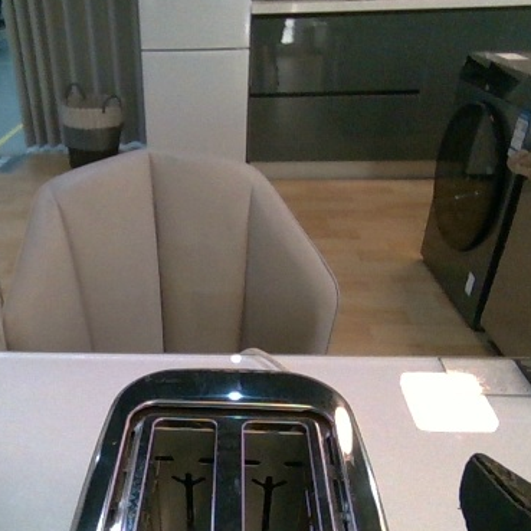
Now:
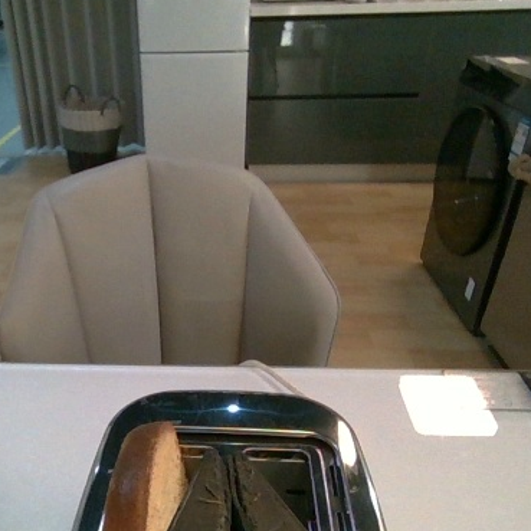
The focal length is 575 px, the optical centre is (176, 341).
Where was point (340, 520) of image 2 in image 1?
[336, 486]
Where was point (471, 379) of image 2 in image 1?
[467, 366]
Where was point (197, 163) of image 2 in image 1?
[199, 156]
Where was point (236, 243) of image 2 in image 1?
[237, 236]
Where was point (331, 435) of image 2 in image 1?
[328, 409]
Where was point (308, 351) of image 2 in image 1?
[308, 341]
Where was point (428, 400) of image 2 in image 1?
[424, 384]
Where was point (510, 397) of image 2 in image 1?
[505, 383]
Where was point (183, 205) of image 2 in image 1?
[185, 197]
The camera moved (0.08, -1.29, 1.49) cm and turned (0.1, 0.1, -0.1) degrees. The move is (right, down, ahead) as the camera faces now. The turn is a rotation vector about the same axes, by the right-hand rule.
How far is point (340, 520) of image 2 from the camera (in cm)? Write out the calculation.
In image 1: (336, 486)
Lens distortion: small
Without the rotation = (336, 486) rotated by (-0.1, -0.1, 0.1) degrees = (335, 487)
Shift in y = 487 - 520 = -33 px
Pixels from centre = 487 - 341 = 146 px
Depth = (focal length · move down - pixels from centre · move ahead) / shift = (575 · (-1.29) - 146 · 1.49) / (-33) = (-741.75 - 217.54) / (-33) = -959.29 / (-33) = 29.1 cm
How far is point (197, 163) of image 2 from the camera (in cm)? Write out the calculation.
In image 1: (199, 156)
Lens distortion: small
Without the rotation = (199, 156) rotated by (-0.1, -0.1, 0.1) degrees = (198, 157)
Shift in y = 157 - 163 = -6 px, too small to triangulate
Depth by eye ≈ 89.4 cm
